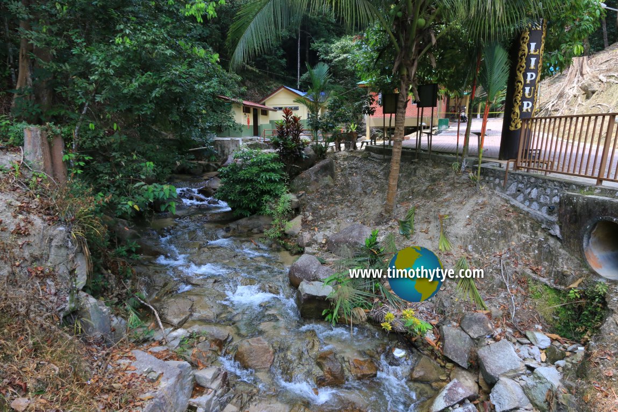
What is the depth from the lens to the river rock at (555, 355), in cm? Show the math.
Edge pixels: (545, 354), (565, 354)
True size across the view ≈ 25.7 cm
Size in pixels = 565 - 545 = 20 px
Focal length ≈ 330 px
Distance = focal length × true size / size in pixels = 330 × 25.7 / 20 = 424.1 cm
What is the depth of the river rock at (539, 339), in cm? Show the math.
Edge pixels: (525, 331), (550, 345)
True size across the view ≈ 39.1 cm
Size in pixels = √((550 - 525)² + (345 - 331)²) = 29 px
Distance = focal length × true size / size in pixels = 330 × 39.1 / 29 = 444.9 cm
